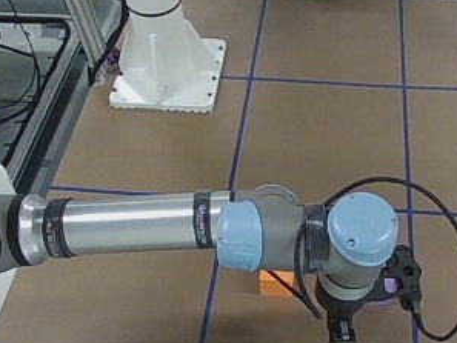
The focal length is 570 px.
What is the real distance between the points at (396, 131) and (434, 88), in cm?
18.9
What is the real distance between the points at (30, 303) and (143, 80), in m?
0.633
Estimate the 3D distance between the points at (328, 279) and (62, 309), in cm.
65.6
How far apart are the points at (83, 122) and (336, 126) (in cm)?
61.3
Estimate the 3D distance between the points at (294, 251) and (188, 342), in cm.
53.7
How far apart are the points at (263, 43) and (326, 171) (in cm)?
48.2
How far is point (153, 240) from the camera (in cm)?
72.9
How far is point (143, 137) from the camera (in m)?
1.358
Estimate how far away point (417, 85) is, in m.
1.463
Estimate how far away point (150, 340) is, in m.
1.060
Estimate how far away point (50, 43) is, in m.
2.659
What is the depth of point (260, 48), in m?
1.550
